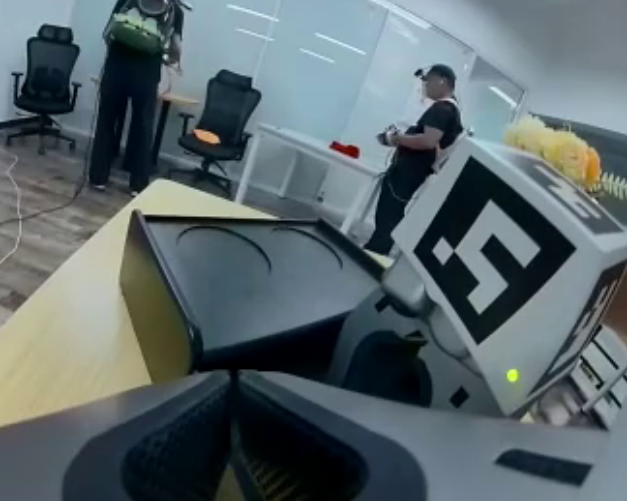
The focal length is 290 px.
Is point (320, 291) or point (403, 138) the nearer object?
point (320, 291)

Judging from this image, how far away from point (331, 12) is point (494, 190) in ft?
11.53

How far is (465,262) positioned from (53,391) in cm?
24.2

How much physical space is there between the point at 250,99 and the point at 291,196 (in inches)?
49.22

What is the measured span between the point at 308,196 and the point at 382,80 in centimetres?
156.8

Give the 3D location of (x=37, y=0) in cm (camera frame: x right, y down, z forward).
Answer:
(-254.5, -254.0, 145.7)

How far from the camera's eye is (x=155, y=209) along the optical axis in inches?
14.68

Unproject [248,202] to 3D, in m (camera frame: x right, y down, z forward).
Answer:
(-0.623, -0.477, 2.791)

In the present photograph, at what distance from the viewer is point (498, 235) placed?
4.53 inches

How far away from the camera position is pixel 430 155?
204.2cm

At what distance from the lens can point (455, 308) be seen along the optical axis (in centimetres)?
12.5

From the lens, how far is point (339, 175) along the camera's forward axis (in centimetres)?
339.0

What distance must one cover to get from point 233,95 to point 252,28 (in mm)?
877

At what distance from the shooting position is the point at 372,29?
109.21 inches

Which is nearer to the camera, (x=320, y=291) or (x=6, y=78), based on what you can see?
(x=320, y=291)

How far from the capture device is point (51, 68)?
69.45 inches

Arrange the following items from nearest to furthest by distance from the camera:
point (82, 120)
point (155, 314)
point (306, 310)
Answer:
point (155, 314), point (306, 310), point (82, 120)

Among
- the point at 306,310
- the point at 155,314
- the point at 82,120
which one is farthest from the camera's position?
the point at 82,120

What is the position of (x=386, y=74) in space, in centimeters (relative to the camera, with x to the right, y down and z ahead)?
(88.8, -192.4, 302.5)

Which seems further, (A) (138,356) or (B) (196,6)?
(B) (196,6)

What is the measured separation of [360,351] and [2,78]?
12.137ft

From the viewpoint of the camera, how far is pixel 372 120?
324.2cm

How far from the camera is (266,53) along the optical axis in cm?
268.1
